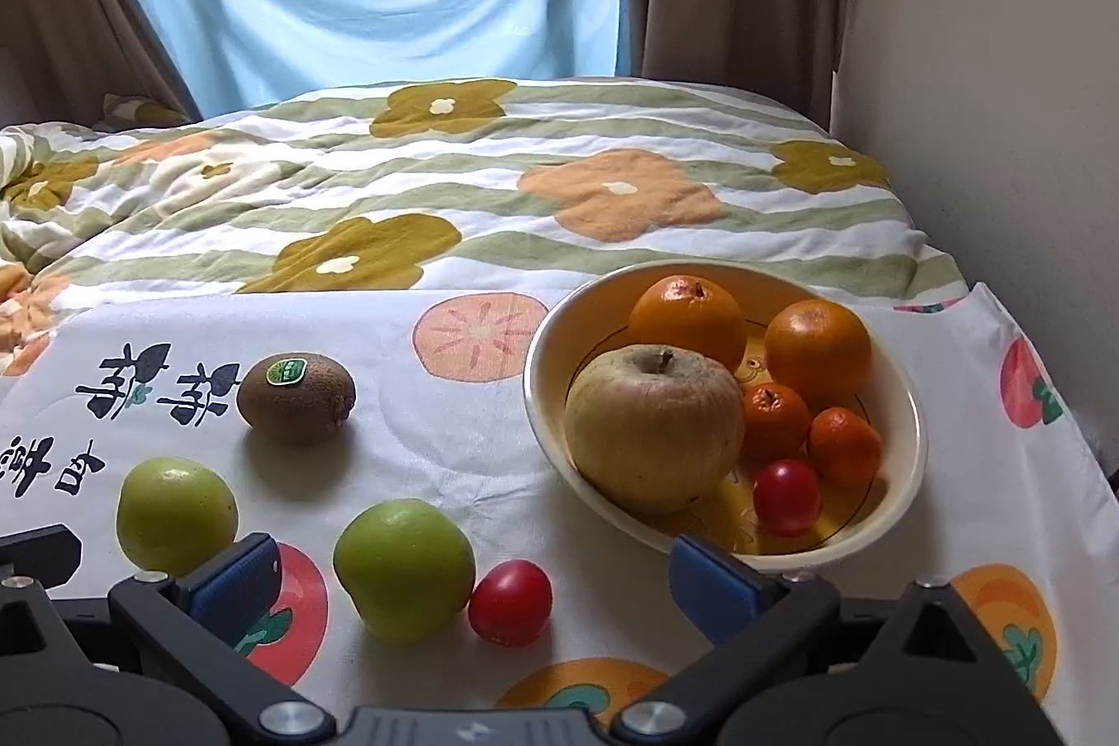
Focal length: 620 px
If I want a cropped picture showing the red tomato at 512,601 without the kiwi, should I cut from the right or left side?
=> left
Which direction should the kiwi be nudged, left or right, to bring it sideways toward the red tomato at 512,601 in the picture?
=> right
